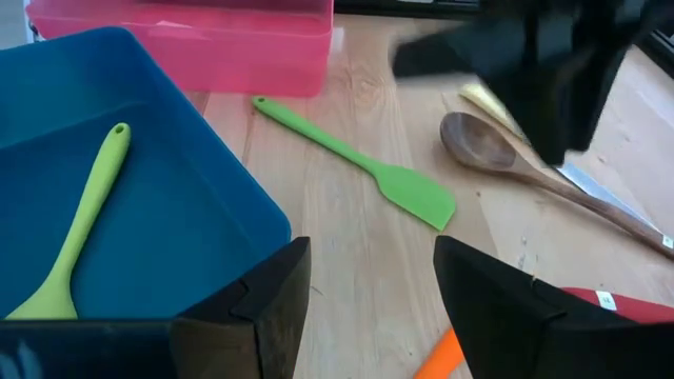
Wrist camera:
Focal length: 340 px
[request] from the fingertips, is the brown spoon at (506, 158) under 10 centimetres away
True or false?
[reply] False
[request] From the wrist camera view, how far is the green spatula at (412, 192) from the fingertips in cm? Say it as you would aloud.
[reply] Seventeen centimetres
